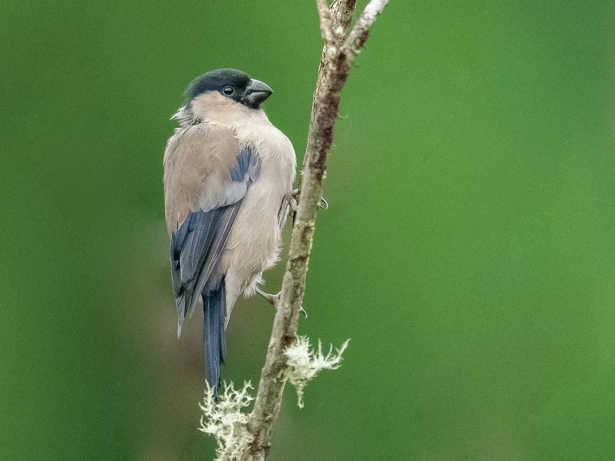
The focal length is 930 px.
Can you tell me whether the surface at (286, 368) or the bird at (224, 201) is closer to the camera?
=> the surface at (286, 368)
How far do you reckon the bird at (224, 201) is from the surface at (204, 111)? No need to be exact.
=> 5 centimeters
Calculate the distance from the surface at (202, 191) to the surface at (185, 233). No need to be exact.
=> 2 centimeters
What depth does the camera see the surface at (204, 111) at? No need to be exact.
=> 44 centimeters
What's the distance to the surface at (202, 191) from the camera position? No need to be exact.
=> 41 centimeters
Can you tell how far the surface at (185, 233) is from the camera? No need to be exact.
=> 41 centimeters
